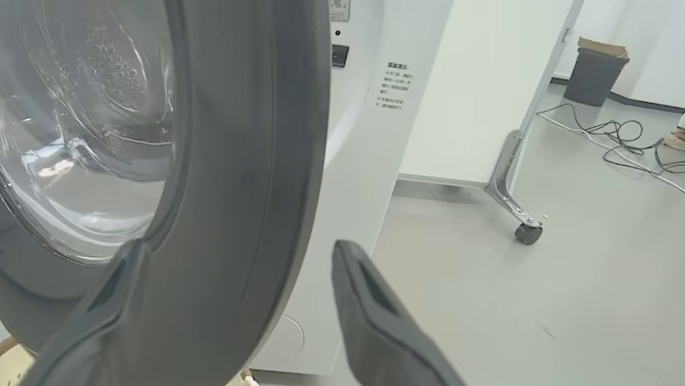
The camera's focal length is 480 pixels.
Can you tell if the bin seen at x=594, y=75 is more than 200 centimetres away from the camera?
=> Yes.
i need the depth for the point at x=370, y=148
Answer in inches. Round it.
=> 21 inches.
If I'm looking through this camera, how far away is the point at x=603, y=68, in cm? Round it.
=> 321 centimetres.
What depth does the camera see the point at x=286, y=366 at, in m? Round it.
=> 0.68 metres.
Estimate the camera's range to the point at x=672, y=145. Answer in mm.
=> 2553 millimetres.
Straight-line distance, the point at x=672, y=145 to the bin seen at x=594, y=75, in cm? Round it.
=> 83 centimetres.
